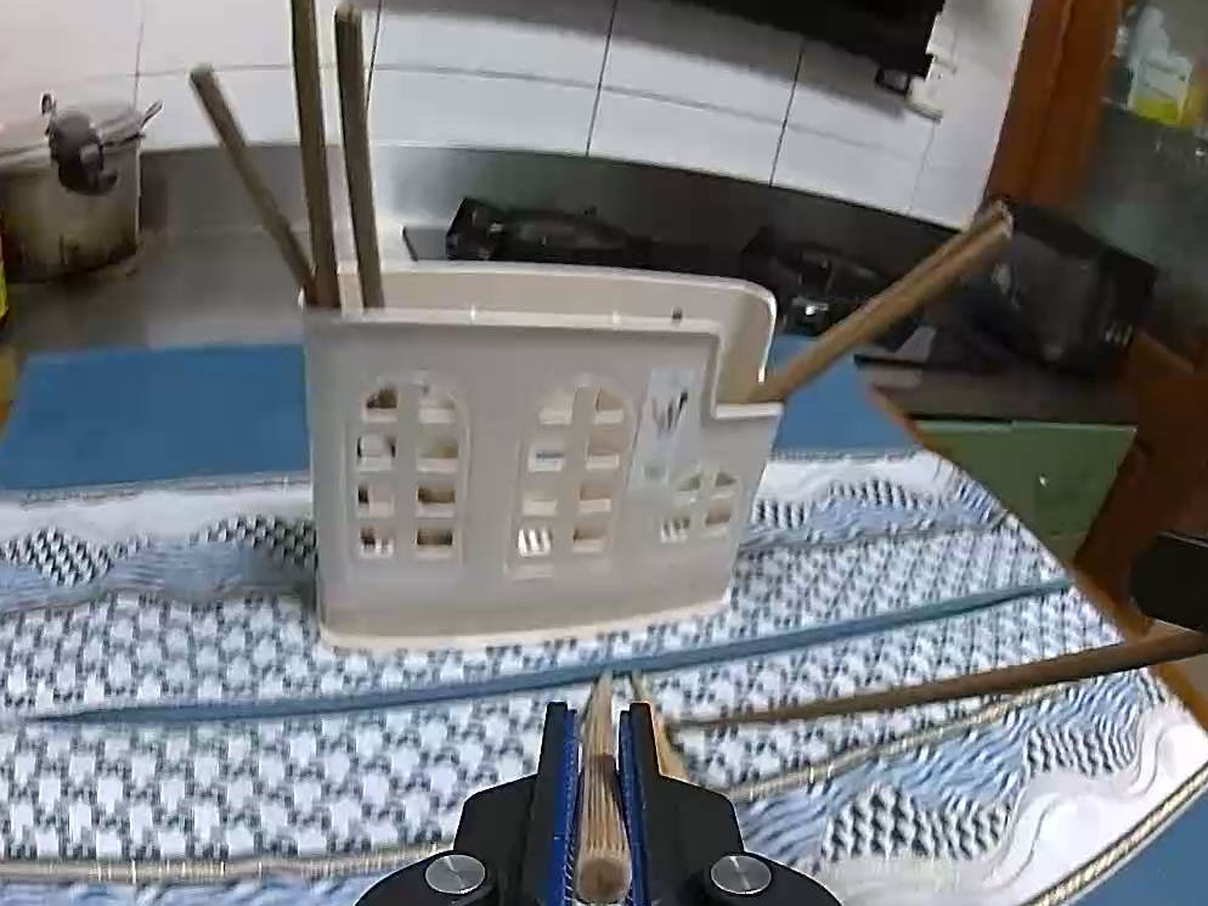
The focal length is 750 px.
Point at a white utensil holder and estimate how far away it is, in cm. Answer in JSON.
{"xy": [535, 450], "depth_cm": 26.7}
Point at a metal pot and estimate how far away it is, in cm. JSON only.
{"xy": [62, 170], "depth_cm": 54.4}
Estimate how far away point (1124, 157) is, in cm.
100.8
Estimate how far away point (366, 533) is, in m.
0.271
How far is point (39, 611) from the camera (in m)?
0.269
